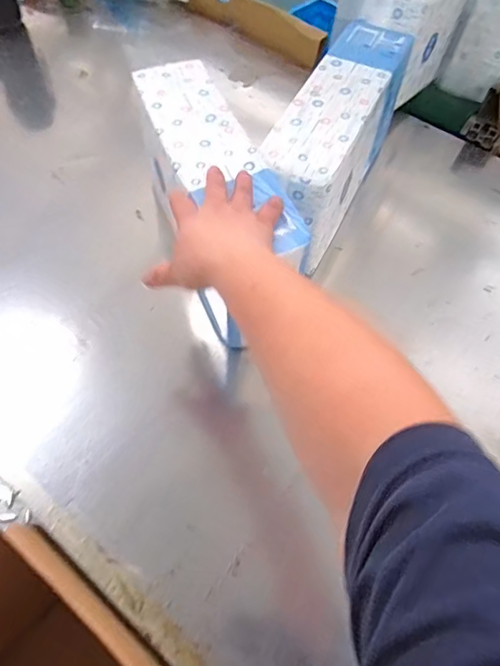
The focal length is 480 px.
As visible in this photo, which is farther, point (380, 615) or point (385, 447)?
point (385, 447)

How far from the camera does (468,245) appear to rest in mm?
620

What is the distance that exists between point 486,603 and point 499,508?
3.7 centimetres

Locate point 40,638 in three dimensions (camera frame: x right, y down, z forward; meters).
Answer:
(-0.279, 0.407, 0.634)

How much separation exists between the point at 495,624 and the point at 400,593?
3.0 centimetres

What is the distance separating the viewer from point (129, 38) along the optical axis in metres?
0.926

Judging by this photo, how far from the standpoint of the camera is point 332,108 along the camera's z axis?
524mm

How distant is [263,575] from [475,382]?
302mm

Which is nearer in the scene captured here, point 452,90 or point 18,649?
point 18,649

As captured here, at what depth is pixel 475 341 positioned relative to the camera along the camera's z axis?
21.54 inches

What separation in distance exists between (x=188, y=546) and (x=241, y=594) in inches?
2.44

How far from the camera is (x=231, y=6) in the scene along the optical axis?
0.849m

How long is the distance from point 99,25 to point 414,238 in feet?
2.479

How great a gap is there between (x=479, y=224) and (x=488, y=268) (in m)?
0.078

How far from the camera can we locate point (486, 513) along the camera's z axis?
18.3cm

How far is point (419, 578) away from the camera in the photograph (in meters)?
0.170

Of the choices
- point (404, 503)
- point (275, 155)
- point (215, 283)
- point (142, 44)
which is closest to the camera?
point (404, 503)

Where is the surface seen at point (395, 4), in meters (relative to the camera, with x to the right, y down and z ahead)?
(0.184, -0.414, 0.600)

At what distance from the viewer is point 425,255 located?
614 mm

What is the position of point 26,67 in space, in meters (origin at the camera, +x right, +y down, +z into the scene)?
(-0.409, -0.487, 0.874)

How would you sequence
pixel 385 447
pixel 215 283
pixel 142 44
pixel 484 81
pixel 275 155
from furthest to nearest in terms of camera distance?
pixel 142 44 → pixel 484 81 → pixel 275 155 → pixel 215 283 → pixel 385 447

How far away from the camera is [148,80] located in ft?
1.757

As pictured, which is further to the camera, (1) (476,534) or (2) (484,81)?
(2) (484,81)
